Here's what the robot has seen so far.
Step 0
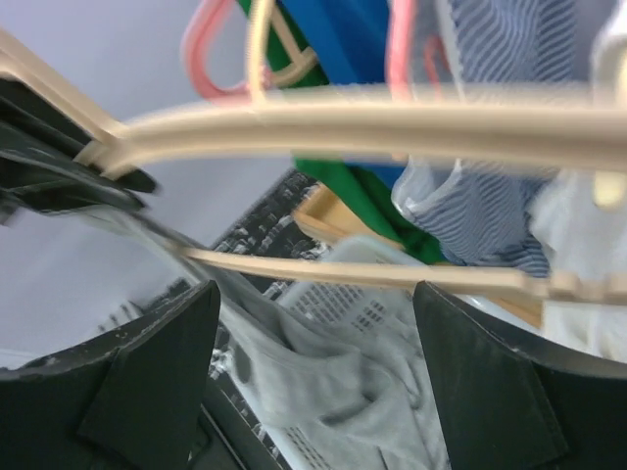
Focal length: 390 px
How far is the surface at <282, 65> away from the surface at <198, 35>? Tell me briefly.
Around 7.0 centimeters, point to point.
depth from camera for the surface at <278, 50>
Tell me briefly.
Roughly 31.3 centimeters from the viewpoint.
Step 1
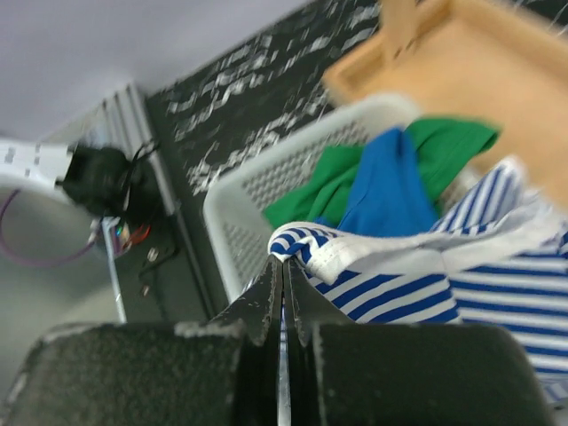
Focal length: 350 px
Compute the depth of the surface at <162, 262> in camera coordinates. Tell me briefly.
That's 51.7 centimeters.
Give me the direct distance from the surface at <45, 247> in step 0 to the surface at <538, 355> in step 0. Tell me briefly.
It comes to 81.3 centimeters.
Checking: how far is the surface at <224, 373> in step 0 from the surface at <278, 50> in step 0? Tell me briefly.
roughly 49.8 centimeters
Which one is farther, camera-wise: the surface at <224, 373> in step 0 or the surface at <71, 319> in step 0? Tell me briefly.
The surface at <71, 319> in step 0, I'd say.
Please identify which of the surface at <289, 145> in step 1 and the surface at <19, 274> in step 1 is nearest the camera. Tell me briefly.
The surface at <289, 145> in step 1 is closest.
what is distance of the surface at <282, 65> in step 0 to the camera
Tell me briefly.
I'd say 32.3 centimeters.
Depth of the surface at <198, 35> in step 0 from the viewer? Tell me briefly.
Approximately 29.8 centimeters.
